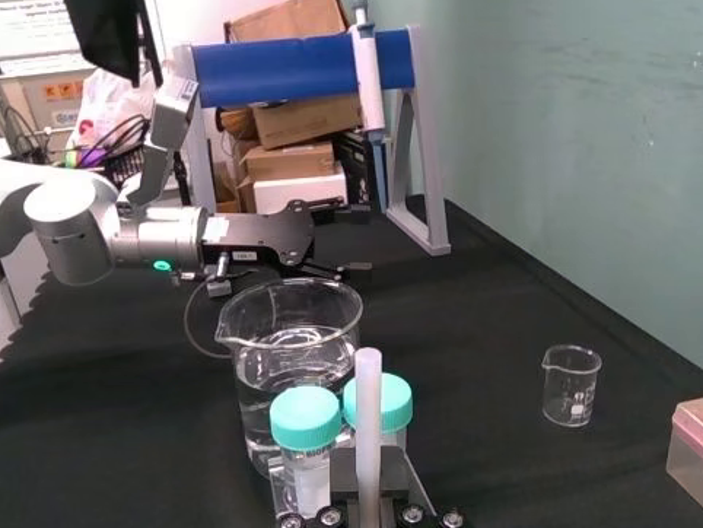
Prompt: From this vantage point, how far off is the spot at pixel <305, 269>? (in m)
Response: 0.482 meters.

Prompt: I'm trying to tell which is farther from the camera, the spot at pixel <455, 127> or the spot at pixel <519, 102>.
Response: The spot at pixel <455, 127>.

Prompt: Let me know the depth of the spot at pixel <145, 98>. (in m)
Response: 1.416 meters.

